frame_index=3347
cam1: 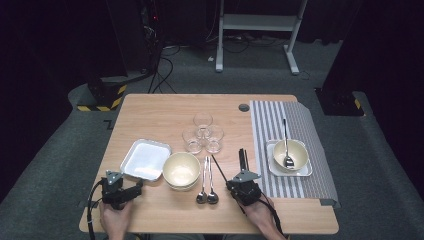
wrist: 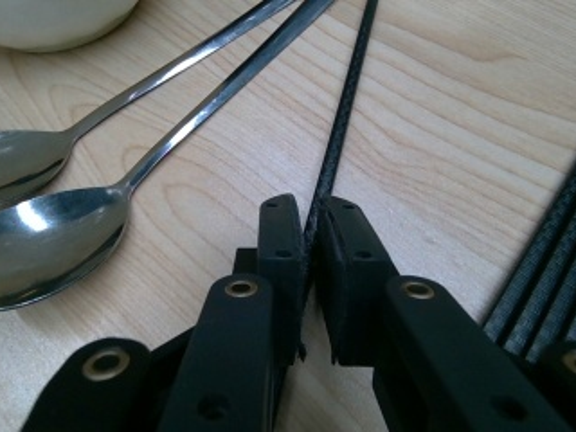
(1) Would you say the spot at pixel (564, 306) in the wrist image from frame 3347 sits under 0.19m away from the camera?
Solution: Yes.
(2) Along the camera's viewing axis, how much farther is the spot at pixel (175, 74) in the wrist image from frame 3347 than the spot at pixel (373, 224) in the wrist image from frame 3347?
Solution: 0.027m farther.
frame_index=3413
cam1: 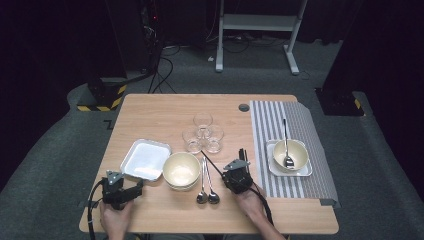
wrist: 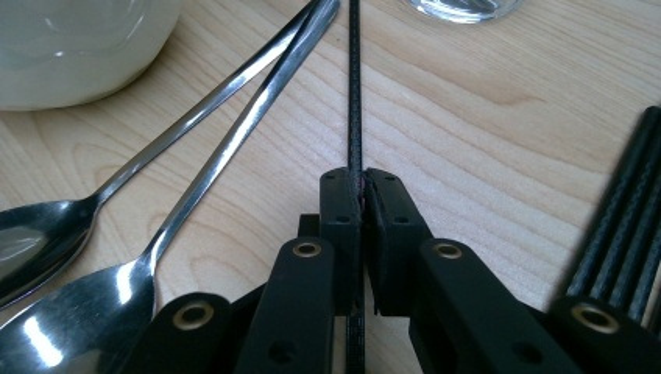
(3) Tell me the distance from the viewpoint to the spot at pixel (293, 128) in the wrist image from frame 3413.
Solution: The camera is 0.127m from the spot at pixel (293, 128) in the wrist image from frame 3413.
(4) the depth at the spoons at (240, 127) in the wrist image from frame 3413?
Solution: The depth is 0.127m.
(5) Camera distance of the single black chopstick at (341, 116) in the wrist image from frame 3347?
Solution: 0.136m or so.
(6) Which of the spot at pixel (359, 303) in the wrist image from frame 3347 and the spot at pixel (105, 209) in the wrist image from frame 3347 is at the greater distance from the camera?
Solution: It's the spot at pixel (105, 209) in the wrist image from frame 3347.
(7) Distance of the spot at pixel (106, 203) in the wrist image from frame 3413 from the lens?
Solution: 0.115m or so.
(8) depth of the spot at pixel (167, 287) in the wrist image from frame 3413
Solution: Approximately 0.103m.
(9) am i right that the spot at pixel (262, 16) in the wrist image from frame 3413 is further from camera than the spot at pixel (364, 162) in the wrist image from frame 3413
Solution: Yes.
